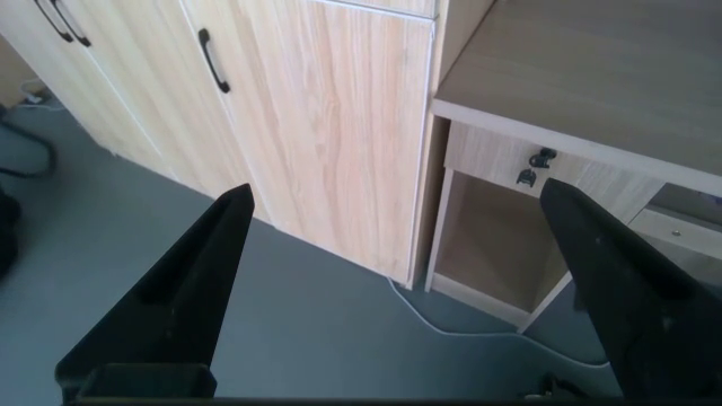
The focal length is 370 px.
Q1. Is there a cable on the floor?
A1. Yes, a pale cable runs along the floor.

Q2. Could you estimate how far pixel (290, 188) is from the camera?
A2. About 0.925 m.

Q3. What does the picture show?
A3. Two dark gripper fingers frame a grey floor, with light wooden cabinets and a desk with a drawer and open compartment behind them.

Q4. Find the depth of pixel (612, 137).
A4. Roughly 0.468 m from the viewpoint.

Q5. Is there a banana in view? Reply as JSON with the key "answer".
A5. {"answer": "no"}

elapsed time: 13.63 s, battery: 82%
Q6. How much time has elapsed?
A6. The elapsed time is 13.63 s.

